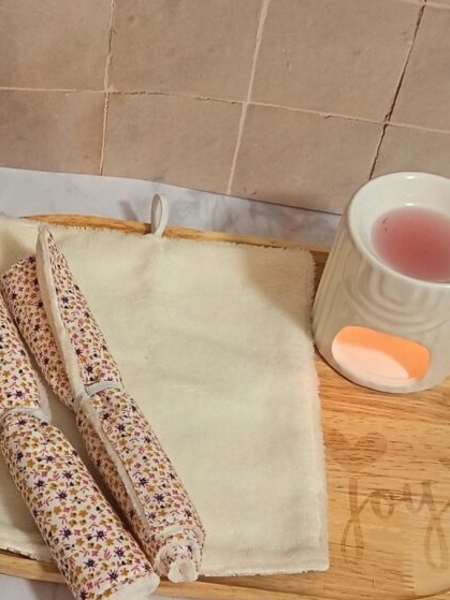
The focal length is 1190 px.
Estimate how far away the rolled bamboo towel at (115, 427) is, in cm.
73.3
